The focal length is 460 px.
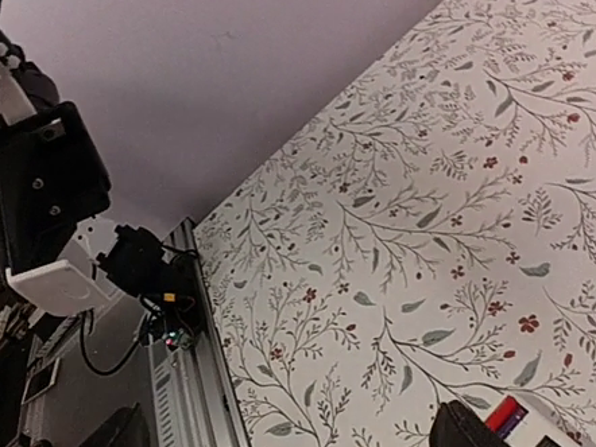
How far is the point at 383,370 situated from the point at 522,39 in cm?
47.6

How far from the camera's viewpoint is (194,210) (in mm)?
862

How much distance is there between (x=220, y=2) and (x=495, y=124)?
494 mm

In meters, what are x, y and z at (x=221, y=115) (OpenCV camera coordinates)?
(-0.135, -0.193, 0.796)

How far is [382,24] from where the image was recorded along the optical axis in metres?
0.807

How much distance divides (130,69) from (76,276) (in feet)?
2.067

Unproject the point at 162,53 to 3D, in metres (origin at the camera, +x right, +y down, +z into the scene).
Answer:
(-0.229, -0.287, 0.718)

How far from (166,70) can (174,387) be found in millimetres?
509

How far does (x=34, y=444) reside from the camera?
2.156ft

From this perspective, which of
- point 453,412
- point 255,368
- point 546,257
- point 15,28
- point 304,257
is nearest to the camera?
point 453,412

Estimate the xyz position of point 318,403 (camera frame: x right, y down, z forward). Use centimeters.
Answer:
(2.1, 17.2, 41.9)

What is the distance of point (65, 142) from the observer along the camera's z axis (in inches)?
9.28

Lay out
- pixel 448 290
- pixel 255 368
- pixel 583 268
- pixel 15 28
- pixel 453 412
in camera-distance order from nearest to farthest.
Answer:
1. pixel 453 412
2. pixel 583 268
3. pixel 448 290
4. pixel 255 368
5. pixel 15 28

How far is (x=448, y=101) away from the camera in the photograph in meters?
0.578

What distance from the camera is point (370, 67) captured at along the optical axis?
785 millimetres

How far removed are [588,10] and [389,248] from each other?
16.98 inches

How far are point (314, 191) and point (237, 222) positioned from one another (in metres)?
0.153

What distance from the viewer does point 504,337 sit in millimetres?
341

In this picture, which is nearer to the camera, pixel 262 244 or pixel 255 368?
pixel 255 368

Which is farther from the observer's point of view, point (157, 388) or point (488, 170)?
point (157, 388)

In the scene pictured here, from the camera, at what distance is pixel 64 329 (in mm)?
924

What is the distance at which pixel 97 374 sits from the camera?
28.29 inches

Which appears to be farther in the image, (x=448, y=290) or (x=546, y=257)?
(x=448, y=290)
